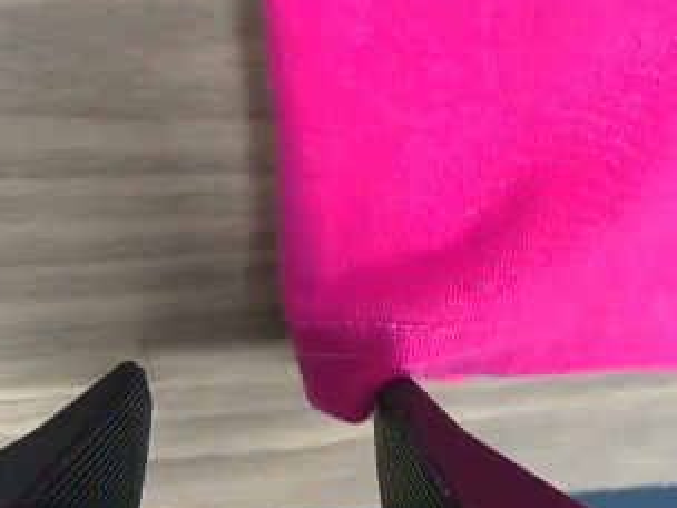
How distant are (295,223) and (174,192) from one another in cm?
1.9

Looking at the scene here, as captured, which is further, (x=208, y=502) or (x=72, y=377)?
(x=208, y=502)

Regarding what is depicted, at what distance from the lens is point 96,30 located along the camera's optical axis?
11.1 cm

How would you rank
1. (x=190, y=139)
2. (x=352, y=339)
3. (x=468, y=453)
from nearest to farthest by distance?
(x=468, y=453)
(x=190, y=139)
(x=352, y=339)

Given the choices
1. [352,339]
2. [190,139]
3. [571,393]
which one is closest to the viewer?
[190,139]

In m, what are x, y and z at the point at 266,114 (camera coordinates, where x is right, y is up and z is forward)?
(-0.010, 0.020, 0.123)

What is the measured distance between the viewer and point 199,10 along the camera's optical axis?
11.2 cm

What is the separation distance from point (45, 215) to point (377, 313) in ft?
0.178

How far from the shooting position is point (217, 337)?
0.495ft

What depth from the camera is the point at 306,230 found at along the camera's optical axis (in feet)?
0.435

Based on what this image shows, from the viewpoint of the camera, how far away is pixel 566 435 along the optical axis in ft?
0.613

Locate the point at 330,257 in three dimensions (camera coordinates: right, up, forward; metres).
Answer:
(-0.001, -0.001, 0.136)

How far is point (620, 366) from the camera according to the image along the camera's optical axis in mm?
161

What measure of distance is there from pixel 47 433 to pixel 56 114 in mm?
43

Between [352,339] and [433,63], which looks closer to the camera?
[433,63]

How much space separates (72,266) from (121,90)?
3.3 cm

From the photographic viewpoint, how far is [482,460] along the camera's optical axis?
101 millimetres

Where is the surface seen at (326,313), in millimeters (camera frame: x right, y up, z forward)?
(-2, -10, 142)

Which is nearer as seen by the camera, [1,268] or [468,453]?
[468,453]

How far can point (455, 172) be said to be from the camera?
0.130 m

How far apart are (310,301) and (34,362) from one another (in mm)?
50

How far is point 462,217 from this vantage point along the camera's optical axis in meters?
0.135
